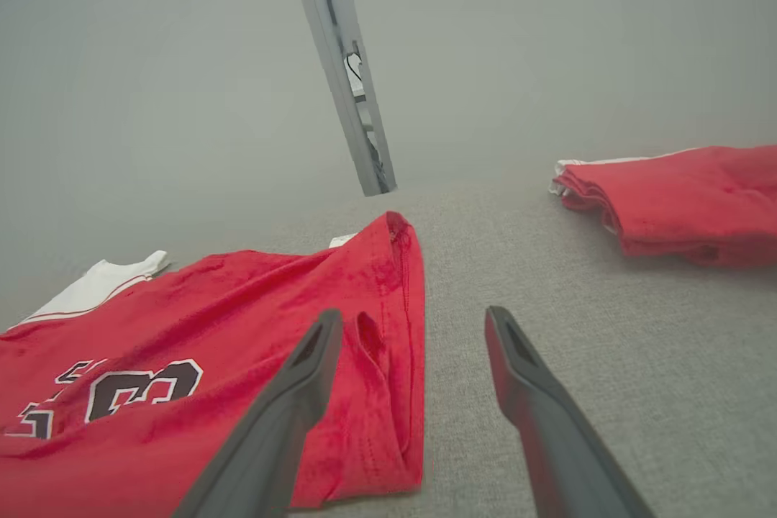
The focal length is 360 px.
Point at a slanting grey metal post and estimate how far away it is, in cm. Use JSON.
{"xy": [337, 47], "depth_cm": 57.6}
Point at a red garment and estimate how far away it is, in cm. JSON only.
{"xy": [199, 332], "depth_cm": 26.3}
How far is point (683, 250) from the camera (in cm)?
21.8
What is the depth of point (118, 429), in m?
0.20
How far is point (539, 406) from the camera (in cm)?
7.2
